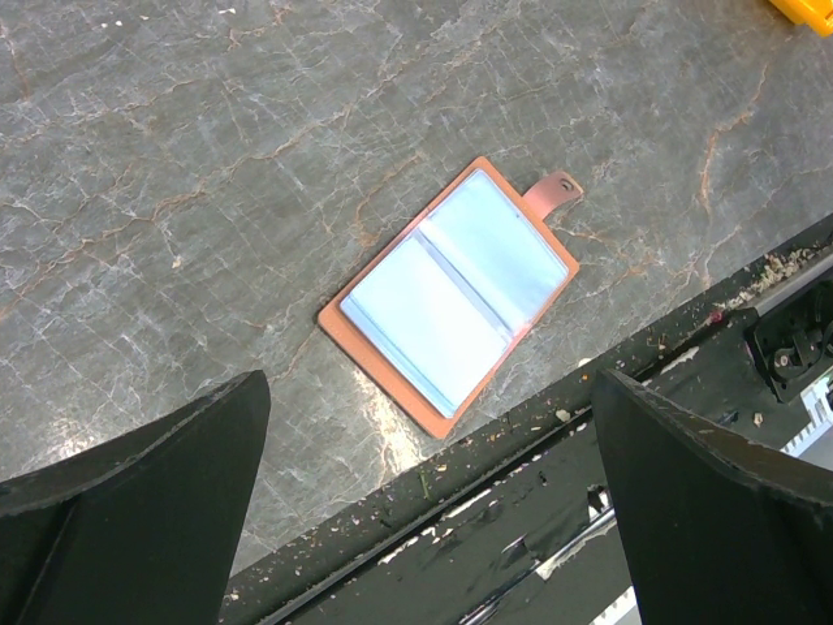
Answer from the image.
**How far should the end effector advance along its axis to be level with the brown card holder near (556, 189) in inches?**
Roughly 8.9 in.

**By how much, and which way, is the brown card holder off to the side of the gripper in inches?**
Right: 3.3 in.

